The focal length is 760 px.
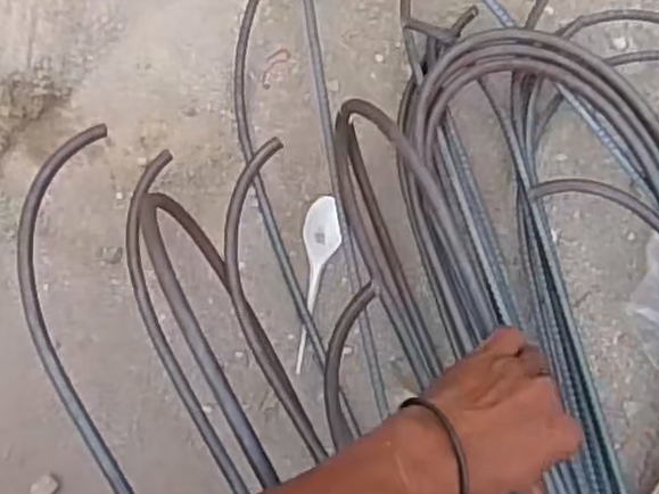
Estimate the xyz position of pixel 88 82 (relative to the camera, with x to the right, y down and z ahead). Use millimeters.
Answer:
(-219, -149, 687)

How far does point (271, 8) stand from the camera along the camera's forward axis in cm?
70.0

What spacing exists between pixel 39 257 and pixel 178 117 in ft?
0.562

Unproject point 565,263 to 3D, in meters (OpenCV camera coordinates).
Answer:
(0.205, 0.014, 0.669)

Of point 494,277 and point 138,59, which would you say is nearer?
point 494,277

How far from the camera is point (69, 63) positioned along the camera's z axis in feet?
2.252

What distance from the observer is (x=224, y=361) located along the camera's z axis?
2.105 feet

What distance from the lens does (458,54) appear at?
2.000 feet

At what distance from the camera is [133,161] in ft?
2.184

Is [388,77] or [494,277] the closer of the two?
[494,277]

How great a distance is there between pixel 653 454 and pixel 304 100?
42.4 cm

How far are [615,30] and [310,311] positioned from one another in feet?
1.244

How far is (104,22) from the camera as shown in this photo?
0.696 meters

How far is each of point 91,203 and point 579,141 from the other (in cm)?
43.1

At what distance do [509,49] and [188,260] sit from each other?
0.316m

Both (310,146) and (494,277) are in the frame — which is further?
(310,146)

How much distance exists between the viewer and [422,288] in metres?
0.627

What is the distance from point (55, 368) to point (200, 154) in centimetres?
24.8

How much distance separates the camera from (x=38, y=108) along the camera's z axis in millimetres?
671

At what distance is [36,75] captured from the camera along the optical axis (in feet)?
2.232

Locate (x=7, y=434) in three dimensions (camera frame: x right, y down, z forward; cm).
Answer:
(-26.1, 15.2, 61.2)
